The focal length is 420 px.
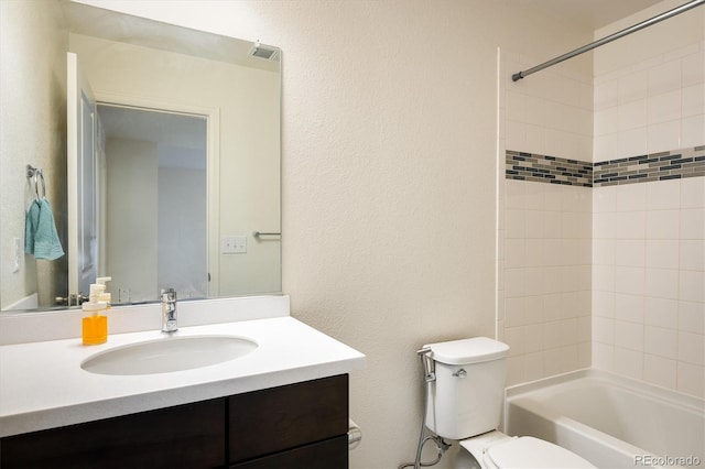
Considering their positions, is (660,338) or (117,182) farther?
(660,338)

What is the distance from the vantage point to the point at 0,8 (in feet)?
3.59

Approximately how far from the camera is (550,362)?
2248 mm

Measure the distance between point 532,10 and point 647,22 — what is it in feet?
2.45

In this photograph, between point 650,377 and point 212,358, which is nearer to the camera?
point 212,358

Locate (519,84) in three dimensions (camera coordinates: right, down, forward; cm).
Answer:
(85, -76, 212)

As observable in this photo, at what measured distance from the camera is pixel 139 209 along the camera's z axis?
131 centimetres

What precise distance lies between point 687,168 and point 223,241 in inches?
86.6

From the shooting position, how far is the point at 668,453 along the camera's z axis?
1958mm

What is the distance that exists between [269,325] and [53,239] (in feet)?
2.20

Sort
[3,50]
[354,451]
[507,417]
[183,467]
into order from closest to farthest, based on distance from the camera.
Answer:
[183,467] → [3,50] → [354,451] → [507,417]

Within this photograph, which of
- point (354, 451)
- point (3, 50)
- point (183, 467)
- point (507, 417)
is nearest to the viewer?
point (183, 467)

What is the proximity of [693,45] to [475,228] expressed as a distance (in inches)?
54.3

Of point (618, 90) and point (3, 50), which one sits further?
point (618, 90)

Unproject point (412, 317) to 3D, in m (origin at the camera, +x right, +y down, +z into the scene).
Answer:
(0.26, 0.36, 1.82)

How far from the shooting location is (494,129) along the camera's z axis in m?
2.05

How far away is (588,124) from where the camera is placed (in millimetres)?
2418

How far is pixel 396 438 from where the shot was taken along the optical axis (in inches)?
69.8

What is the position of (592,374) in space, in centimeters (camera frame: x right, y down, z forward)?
(137, 81, 239)

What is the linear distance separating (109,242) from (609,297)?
2.46 meters

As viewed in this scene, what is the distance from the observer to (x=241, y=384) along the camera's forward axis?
0.89m

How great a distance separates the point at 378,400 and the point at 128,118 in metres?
1.39

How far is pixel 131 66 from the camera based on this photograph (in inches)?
51.4
